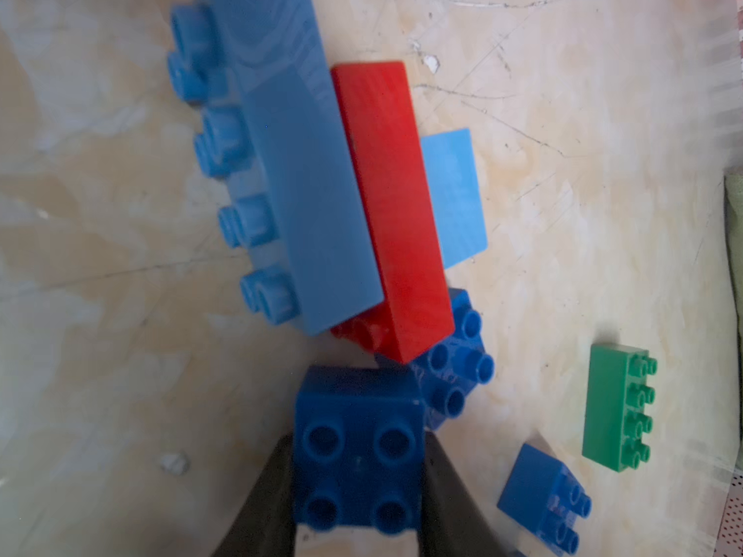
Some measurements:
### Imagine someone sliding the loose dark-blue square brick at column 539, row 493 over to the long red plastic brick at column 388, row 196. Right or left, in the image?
Left

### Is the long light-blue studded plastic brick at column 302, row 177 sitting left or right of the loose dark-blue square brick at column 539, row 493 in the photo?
Left

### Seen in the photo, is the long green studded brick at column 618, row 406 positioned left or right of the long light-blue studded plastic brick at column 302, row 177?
Right

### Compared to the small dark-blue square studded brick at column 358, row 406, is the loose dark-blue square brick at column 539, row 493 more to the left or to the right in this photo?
Right

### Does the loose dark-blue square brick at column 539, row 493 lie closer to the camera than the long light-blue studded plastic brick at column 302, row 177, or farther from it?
Farther

